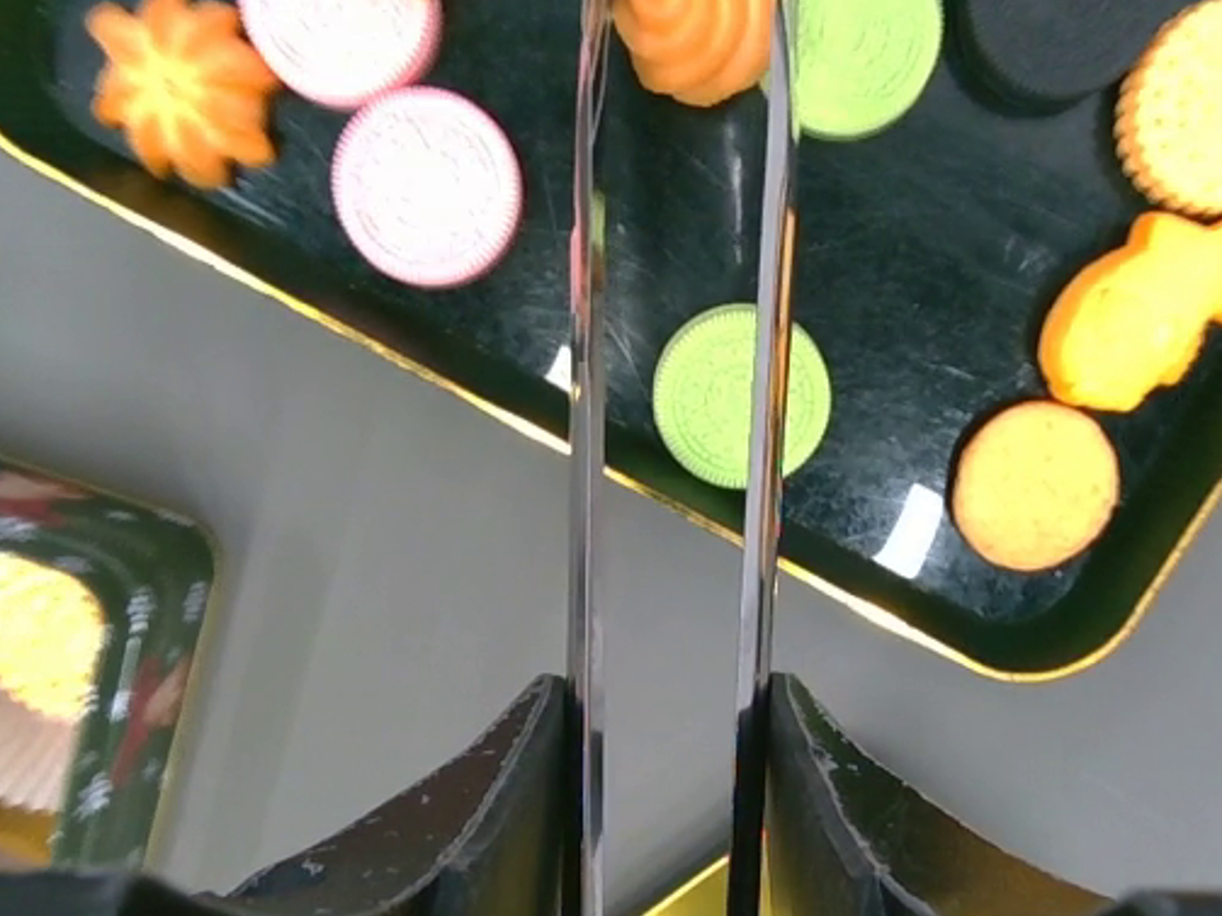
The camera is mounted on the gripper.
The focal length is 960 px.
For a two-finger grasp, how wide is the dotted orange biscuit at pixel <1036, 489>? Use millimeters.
I'd put it at 44 mm.
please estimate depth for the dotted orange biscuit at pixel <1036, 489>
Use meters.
Roughly 0.245 m.
